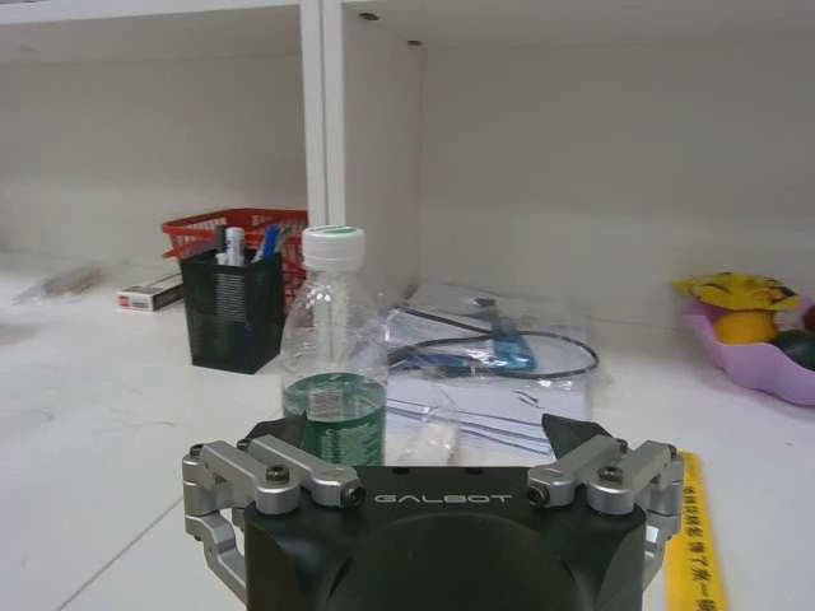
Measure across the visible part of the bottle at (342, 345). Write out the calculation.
Physical size ≈ 5.6 cm
Endpoints: (282, 345), (385, 345)
Apparent size = 385 - 282 = 103 px
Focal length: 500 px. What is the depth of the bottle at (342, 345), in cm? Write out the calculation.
Distance = focal length × physical size / apparent size = 500 × 5.6 / 103 = 27.2 cm
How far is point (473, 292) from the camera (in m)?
0.677
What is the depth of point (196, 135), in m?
0.756
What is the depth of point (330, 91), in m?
0.432
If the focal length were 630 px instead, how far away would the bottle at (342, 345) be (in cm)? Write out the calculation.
Distance = focal length × physical size / apparent size = 630 × 5.6 / 103 = 34.3 cm
